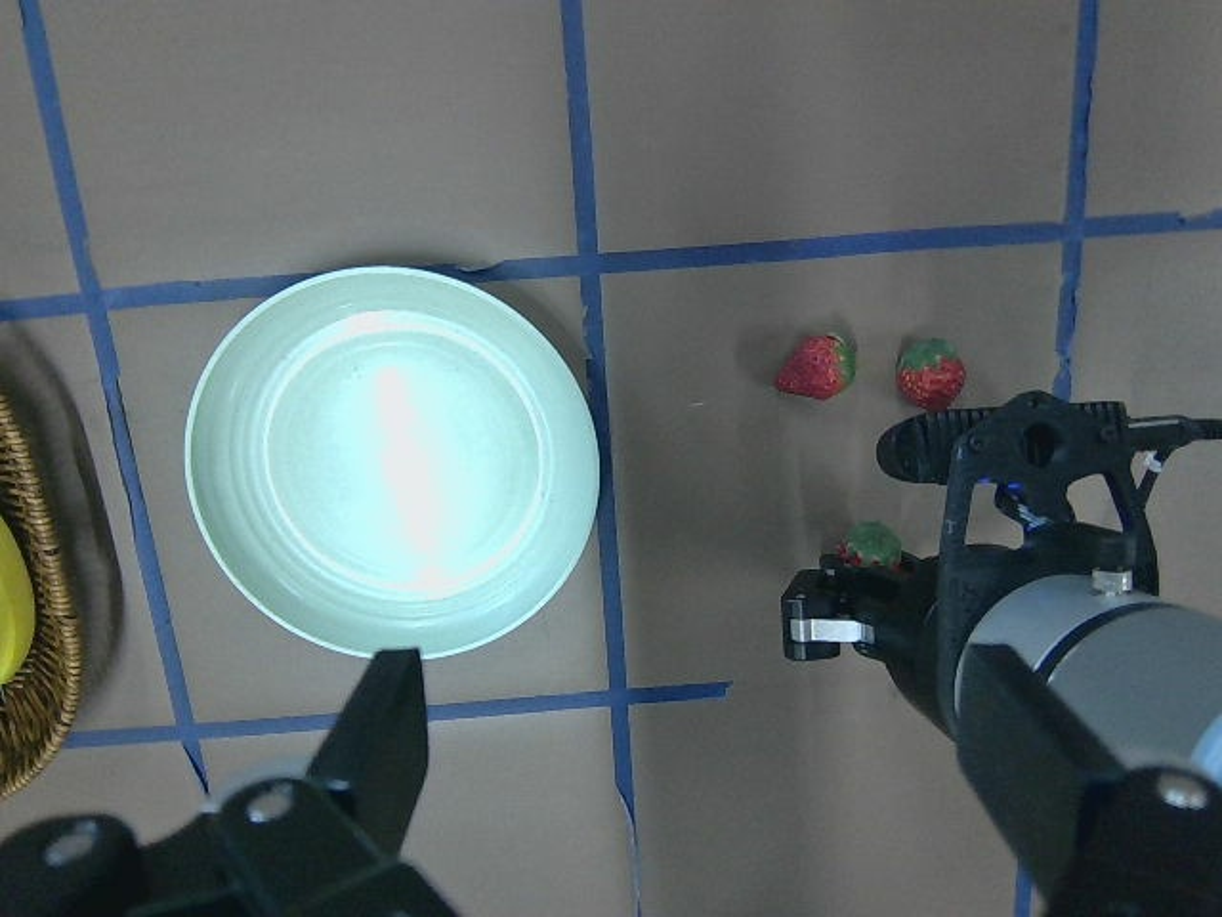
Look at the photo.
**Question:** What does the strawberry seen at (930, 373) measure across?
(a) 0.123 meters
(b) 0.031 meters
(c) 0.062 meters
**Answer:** (b)

